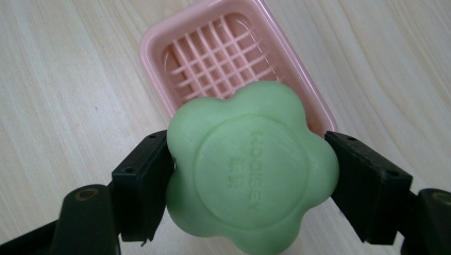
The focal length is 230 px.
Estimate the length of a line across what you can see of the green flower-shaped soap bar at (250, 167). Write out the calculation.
Actual span ≈ 5.3 cm
Endpoints: (176, 167), (337, 167)
Apparent span = 337 - 176 = 161 px
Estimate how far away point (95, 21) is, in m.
0.17
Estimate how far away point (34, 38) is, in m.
0.17
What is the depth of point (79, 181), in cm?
16.3
